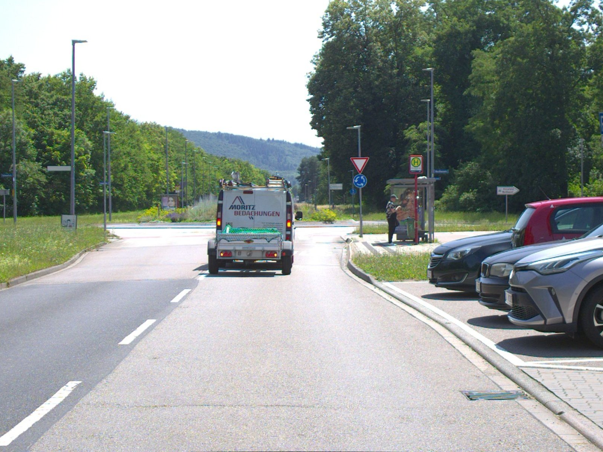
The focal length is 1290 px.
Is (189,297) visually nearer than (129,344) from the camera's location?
No

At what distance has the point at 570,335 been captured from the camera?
12458 mm

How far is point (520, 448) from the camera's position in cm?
817

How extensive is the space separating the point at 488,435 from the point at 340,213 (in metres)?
70.7

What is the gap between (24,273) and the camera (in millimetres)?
27197

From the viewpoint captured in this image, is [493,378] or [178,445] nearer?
[178,445]

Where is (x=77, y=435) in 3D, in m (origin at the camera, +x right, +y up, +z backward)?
(-1.50, -1.39, -8.64)

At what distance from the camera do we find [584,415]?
930 cm

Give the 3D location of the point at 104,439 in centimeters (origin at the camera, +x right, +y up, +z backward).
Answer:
(-130, -140, -850)

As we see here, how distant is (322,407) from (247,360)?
123 inches

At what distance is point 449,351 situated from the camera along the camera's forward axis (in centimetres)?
1360

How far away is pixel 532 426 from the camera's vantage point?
29.9 feet

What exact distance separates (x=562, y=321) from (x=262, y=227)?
18.2 meters

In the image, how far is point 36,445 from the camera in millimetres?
8291

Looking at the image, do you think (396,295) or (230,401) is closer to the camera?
(230,401)

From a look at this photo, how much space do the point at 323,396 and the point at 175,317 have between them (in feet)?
24.1

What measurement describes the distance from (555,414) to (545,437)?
910 mm

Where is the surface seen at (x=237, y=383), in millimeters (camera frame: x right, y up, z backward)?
(-549, -1353, -11147)

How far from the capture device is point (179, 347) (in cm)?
1392

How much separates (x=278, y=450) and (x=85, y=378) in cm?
382

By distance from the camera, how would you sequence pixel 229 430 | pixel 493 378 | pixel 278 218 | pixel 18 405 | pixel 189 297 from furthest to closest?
pixel 278 218
pixel 189 297
pixel 493 378
pixel 18 405
pixel 229 430

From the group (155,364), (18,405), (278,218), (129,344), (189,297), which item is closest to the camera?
(18,405)

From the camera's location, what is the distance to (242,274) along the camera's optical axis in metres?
29.3
